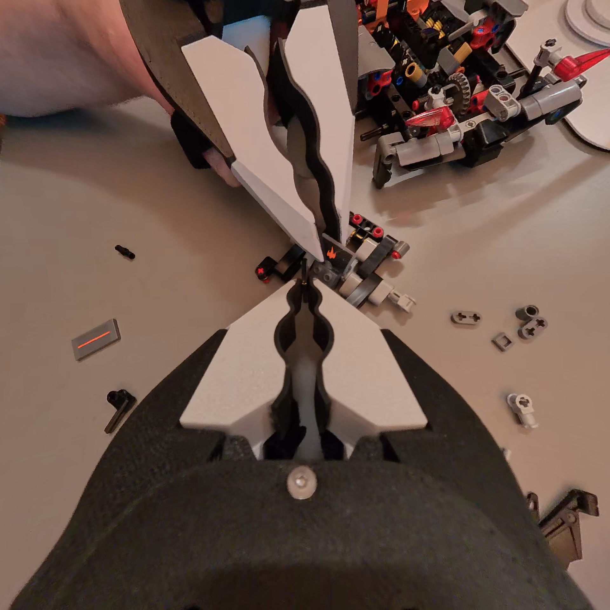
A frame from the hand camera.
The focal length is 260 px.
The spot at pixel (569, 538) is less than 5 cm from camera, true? No.
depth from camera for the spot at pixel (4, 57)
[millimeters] 176
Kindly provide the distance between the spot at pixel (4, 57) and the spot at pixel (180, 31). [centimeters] 19.1
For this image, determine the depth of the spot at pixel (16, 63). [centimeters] 17.9
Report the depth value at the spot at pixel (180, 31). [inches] 3.8
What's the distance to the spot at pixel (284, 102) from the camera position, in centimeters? 13.2
